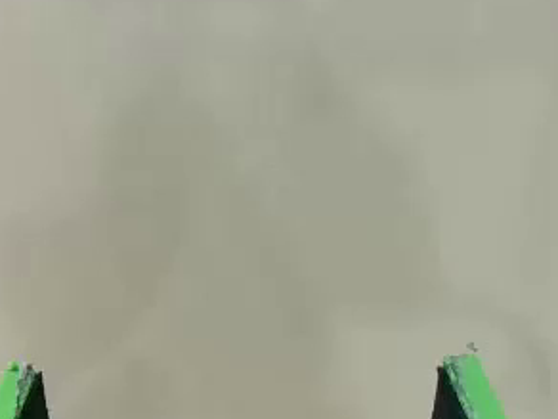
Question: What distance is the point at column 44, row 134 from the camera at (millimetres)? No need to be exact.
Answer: 254

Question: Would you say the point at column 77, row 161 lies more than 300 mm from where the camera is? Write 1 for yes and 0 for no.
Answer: 0

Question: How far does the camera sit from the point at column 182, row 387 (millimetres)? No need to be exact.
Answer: 242

